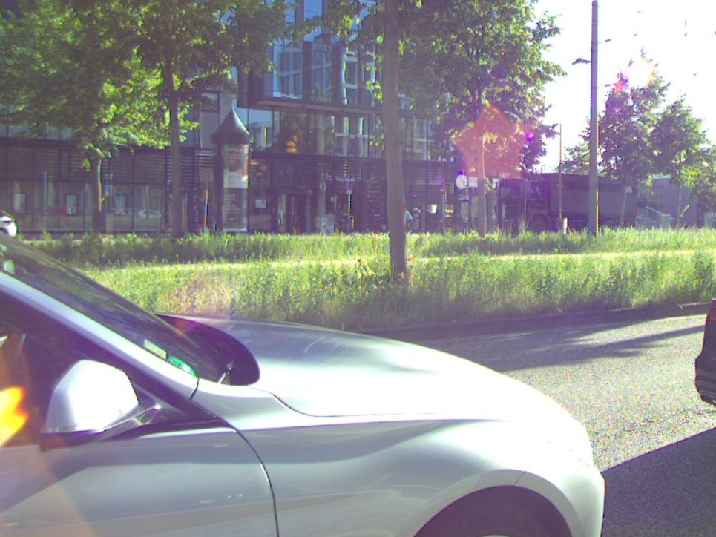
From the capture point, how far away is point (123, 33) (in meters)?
17.4

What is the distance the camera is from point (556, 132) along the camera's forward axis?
4183cm

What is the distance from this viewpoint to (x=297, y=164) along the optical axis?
1864 inches

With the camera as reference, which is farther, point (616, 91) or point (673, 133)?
point (616, 91)

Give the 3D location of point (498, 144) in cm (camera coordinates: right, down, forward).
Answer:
(700, -598, 3584)

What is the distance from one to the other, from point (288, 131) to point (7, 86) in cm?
2714

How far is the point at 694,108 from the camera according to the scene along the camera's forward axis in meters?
27.9

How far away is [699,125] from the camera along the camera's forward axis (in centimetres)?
2732

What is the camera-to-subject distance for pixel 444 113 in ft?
74.8

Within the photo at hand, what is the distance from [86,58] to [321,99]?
29.6 meters

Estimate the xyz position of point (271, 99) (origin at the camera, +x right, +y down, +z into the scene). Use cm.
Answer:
(-551, -1044, 4636)

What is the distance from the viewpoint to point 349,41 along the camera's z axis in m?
8.53

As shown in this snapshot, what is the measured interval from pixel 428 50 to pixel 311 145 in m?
27.8

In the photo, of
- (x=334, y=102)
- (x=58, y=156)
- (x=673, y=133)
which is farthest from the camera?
(x=334, y=102)

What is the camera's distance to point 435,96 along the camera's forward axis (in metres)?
25.5

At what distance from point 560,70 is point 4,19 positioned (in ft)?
63.6

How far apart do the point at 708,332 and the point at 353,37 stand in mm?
5387

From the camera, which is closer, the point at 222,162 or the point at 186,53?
the point at 186,53

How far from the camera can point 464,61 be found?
2214 centimetres

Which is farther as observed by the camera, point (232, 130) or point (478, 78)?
point (232, 130)

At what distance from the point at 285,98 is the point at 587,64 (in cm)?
2369

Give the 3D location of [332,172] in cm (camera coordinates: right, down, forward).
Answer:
(-170, -623, 4888)

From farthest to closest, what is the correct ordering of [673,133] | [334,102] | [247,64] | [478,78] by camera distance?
[334,102], [673,133], [478,78], [247,64]
